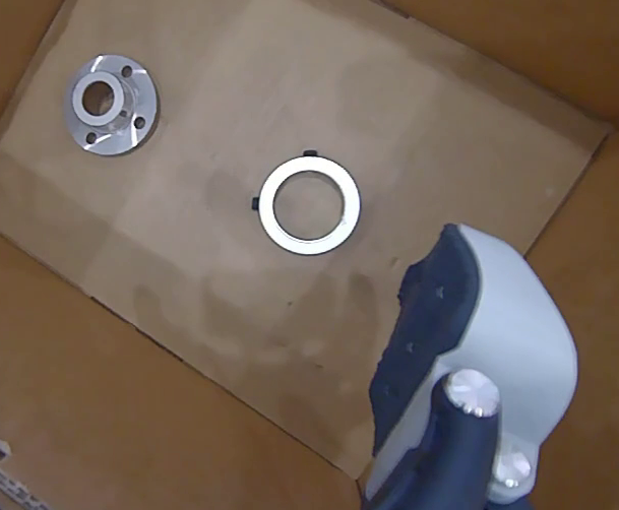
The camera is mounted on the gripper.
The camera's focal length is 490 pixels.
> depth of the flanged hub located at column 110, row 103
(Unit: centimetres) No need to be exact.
25 centimetres
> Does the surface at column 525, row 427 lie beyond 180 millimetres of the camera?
no
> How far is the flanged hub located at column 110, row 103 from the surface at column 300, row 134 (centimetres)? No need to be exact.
11 centimetres
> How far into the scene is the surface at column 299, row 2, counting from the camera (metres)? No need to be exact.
0.26 metres
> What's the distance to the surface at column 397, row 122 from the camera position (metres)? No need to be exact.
0.26 metres
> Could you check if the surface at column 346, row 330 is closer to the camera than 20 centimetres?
no
